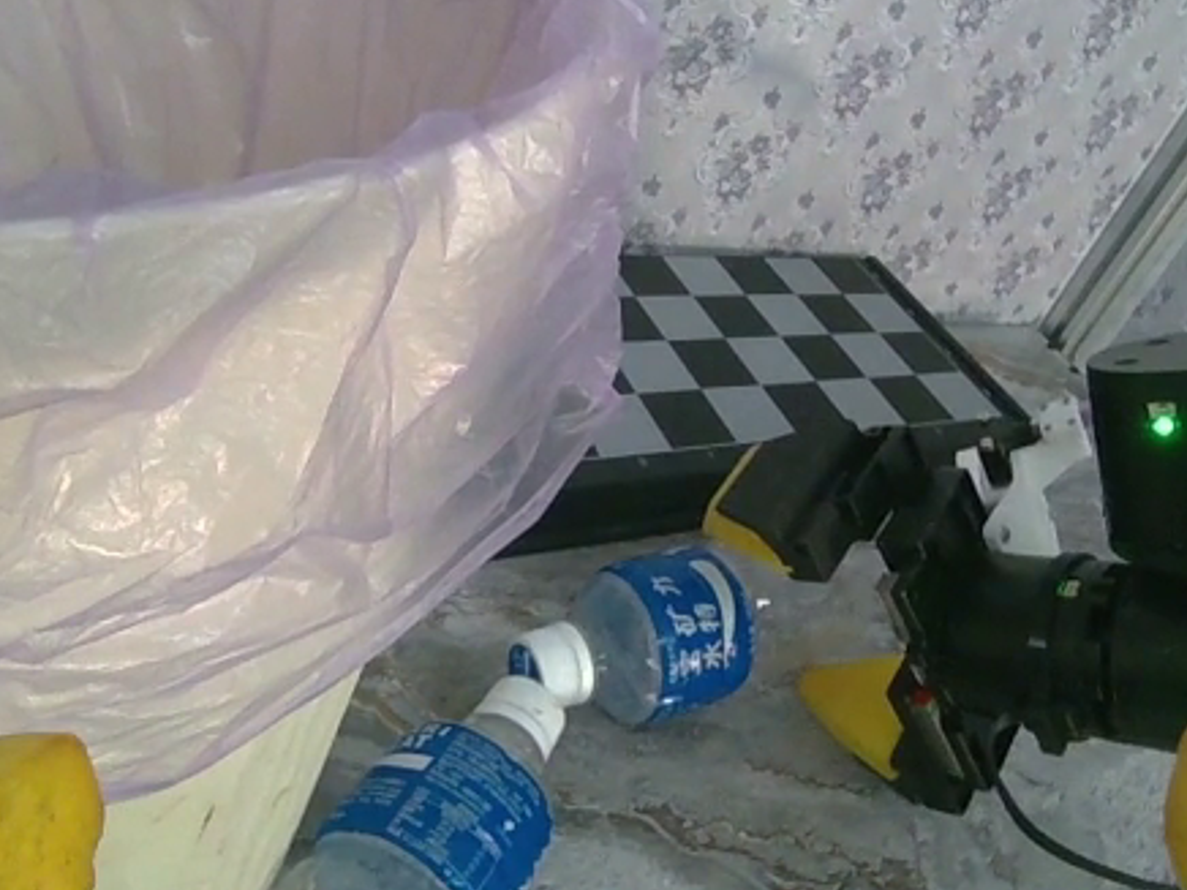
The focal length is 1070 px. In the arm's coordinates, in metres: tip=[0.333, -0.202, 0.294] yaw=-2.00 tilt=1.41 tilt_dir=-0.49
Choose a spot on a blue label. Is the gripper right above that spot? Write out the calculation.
Blue label: pixel (442, 823)
Spot straight below the gripper: below the picture
Offset right in the picture ≈ 0.015 m
Offset up in the picture ≈ 0.123 m
Picture right, in the arm's axes = (cos(yaw), sin(yaw)) = (cos(-2.00), sin(-2.00)) = (-0.416, -0.909)
Picture up, in the arm's axes = (-sin(yaw), cos(yaw)) = (0.909, -0.416)
Move = offset right × picture right + offset up × picture up = 0.015 × (-0.416, -0.909) + 0.123 × (0.909, -0.416) = (0.106, -0.065) m
New position = tip + move = (0.333, -0.202) + (0.106, -0.065) = (0.439, -0.267) m
Distance to move = √(0.106² + (-0.065)²) = 0.124 m
Lined up (within 0.02 m)? 0.124 ≥ 0.02, so no
